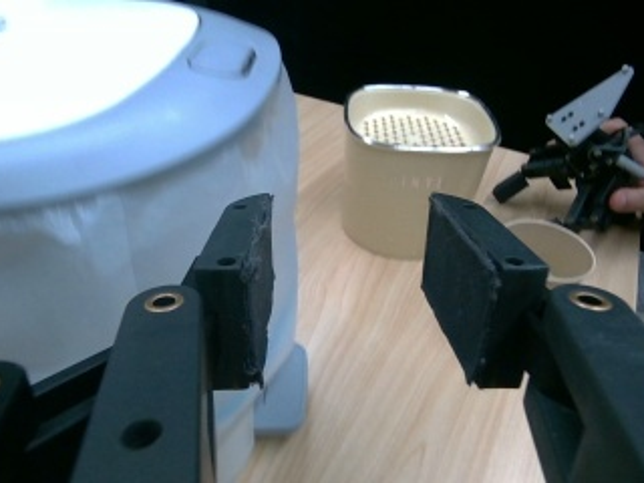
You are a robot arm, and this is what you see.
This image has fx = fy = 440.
Q1. Find the distance between point (333,77) and the camera. Measure in mm. Roughly is fine. Tell me briefly.
A1. About 1162 millimetres from the camera.

Q2. Quick one: depth of the beige canister @ (417,172)? Measure in mm. Roughly is fine. Tell me briefly.
A2. Somewhere near 382 millimetres.

Q3. In this picture, how far from the camera is point (373,45)? Measure in mm. Roughly is fine. Tell me briefly.
A3. The depth is 1052 millimetres.

Q4. Which of point (304,23) and point (443,129) is at the front, depth-wise? Tell me briefly.
A4. It's point (443,129).

